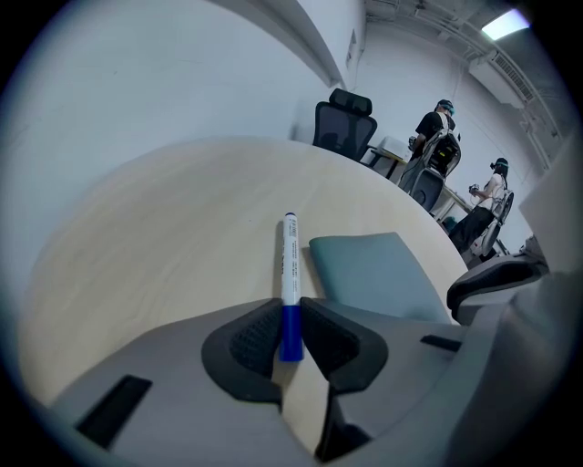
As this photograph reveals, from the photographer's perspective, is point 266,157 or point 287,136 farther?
point 287,136

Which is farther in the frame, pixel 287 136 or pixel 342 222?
pixel 287 136

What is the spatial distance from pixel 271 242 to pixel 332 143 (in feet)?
4.161

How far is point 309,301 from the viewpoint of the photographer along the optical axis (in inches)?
3.91

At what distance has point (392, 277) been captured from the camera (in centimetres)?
13.0

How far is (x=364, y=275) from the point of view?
126mm

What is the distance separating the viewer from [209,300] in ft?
0.323

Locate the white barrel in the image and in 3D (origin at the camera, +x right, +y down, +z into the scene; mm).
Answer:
(288, 260), at (-2, 26, 129)

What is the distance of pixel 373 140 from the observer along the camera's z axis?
204.3 cm

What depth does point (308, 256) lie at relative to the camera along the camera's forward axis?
0.483ft

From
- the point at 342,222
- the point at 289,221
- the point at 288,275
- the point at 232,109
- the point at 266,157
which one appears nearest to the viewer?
the point at 288,275

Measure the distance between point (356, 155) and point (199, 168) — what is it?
1277 mm

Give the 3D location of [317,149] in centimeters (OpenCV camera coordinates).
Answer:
(11.2, -35.2, 51.9)

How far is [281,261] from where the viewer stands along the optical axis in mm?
137

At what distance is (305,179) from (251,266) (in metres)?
0.221

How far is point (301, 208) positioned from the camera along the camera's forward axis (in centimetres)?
20.3

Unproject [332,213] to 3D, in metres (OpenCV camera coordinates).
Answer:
(0.065, -0.030, 0.209)

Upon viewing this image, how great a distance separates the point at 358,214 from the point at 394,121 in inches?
119.04
